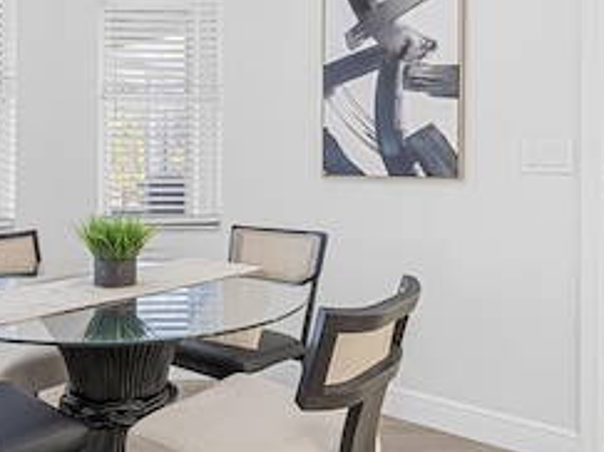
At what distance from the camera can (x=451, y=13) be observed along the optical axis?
290cm

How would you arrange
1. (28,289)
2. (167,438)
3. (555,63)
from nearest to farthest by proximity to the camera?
(167,438) → (28,289) → (555,63)

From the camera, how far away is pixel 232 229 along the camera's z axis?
3.25m

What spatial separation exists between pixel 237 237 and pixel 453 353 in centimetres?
110

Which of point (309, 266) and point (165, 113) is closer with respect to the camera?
point (309, 266)

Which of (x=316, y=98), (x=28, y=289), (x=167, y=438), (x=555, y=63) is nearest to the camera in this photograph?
(x=167, y=438)

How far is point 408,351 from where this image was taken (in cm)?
321

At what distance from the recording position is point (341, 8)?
3.18 meters

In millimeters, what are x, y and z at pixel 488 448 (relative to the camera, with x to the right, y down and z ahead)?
(745, 924, 2988)

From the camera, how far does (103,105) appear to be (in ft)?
11.1

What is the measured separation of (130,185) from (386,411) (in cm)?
175

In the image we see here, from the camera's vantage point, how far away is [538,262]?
2.87 m

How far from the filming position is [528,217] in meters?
2.87

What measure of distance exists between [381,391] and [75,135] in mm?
2363

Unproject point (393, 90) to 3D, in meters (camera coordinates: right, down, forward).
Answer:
(0.40, -0.65, 3.07)

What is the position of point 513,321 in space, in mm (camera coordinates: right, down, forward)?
(850, 386, 2951)

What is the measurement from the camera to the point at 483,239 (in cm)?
298

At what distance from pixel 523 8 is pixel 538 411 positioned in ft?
5.45

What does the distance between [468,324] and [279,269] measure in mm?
865

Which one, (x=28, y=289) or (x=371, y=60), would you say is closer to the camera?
(x=28, y=289)

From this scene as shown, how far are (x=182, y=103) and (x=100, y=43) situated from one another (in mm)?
566

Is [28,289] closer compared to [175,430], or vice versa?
[175,430]

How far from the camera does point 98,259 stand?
81.0 inches
